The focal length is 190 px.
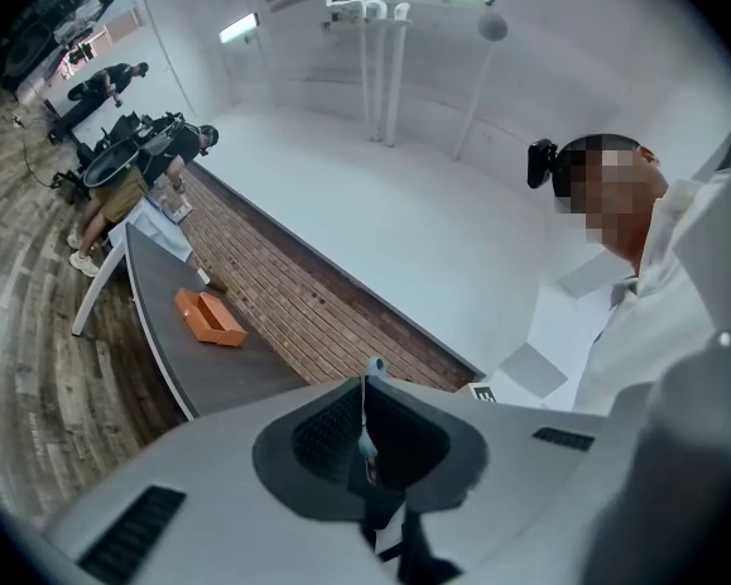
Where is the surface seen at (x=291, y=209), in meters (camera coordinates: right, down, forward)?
(-0.568, -0.640, 1.326)

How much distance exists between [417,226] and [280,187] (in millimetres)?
1185

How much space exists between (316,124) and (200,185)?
1.682 meters

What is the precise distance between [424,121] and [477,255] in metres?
1.472

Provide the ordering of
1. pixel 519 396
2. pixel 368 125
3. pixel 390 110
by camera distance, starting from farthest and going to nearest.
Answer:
pixel 368 125 > pixel 390 110 > pixel 519 396

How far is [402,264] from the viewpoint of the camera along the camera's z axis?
3.766 feet

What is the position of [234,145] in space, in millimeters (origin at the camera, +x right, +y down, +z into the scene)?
(-1730, -1945, 1817)

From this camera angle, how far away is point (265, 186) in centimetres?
144.3

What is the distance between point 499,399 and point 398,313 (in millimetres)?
724

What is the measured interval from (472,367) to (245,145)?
319.8cm

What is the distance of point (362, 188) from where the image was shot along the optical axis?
4.548ft

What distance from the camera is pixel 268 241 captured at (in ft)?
4.548

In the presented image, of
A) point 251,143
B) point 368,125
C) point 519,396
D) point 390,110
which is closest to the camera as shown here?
point 519,396

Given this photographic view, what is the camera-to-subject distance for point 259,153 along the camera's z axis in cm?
167.2

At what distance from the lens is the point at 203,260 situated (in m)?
1.332

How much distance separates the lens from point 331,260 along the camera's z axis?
46.14 inches

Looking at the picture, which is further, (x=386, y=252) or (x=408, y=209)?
(x=408, y=209)

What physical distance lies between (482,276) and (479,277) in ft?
0.105

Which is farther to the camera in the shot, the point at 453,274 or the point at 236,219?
the point at 236,219

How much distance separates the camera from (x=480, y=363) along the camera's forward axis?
0.935 meters

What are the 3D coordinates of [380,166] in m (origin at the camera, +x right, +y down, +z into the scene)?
(0.142, -1.118, 1.498)

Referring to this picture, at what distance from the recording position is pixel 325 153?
1.590 metres

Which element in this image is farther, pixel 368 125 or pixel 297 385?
pixel 368 125
